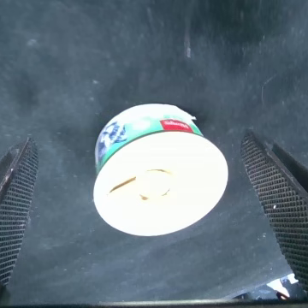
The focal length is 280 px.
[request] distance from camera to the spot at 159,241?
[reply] 22.0 cm
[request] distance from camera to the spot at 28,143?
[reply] 10.6 cm
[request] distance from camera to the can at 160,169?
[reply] 13.3 cm
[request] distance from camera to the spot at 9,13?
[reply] 10.6 cm
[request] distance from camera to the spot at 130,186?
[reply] 13.3 cm
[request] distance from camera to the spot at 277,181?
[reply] 10.1 cm
